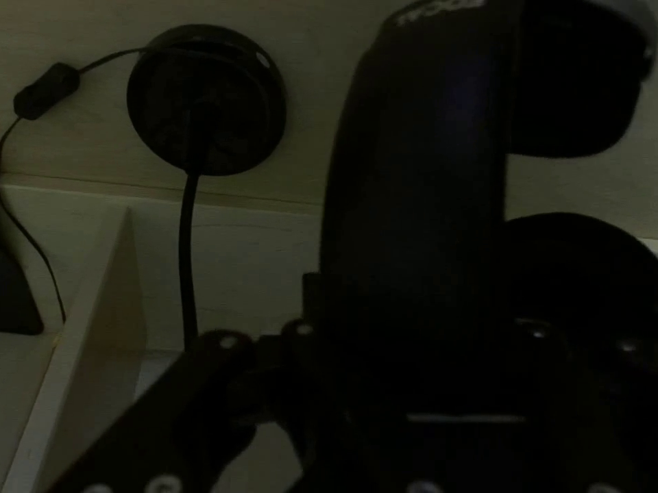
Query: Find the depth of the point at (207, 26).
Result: 33.6 centimetres.
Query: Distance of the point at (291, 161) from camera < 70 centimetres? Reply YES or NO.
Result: YES.
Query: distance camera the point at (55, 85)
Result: 35.2 centimetres.
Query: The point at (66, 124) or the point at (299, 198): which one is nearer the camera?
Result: The point at (66, 124).
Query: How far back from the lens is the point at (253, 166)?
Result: 39.8 centimetres.
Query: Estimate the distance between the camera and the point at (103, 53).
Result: 34.8 centimetres.
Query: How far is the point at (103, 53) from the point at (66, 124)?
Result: 7.4 centimetres.
